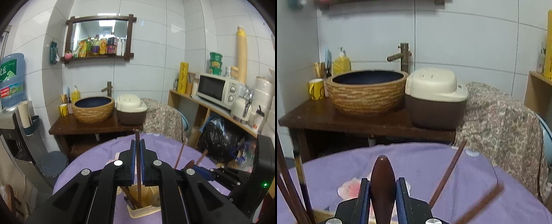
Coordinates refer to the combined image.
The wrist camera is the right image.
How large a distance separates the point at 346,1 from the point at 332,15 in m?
0.164

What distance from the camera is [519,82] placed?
3.734 feet

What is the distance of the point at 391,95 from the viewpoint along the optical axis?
84.1cm

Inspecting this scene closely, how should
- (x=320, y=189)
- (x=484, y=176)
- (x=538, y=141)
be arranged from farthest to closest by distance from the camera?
1. (x=538, y=141)
2. (x=484, y=176)
3. (x=320, y=189)

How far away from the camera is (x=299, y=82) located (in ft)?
3.232

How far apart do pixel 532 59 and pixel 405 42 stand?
764 millimetres

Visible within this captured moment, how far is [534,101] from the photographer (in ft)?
3.757

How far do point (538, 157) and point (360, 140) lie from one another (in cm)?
96.1

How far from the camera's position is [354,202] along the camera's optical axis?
0.094 metres

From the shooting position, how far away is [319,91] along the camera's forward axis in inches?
42.22

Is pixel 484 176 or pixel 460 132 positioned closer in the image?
pixel 484 176

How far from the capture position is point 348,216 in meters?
0.082

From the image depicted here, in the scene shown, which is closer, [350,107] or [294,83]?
[350,107]

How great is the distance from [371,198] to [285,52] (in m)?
1.002

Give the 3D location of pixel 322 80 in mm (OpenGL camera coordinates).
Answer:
(-514, 188, -1079)

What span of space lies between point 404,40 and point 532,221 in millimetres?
1037

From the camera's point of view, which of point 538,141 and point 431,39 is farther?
point 431,39

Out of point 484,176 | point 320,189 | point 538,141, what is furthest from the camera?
point 538,141

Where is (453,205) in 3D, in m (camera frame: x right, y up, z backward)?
(0.092, -0.199, -0.414)

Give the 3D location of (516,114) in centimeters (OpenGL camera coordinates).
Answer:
(39.4, 0.0, -72.8)

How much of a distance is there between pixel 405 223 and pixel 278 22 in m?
1.031

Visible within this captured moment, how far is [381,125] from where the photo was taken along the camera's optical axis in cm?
78.5

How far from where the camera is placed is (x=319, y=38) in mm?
1133
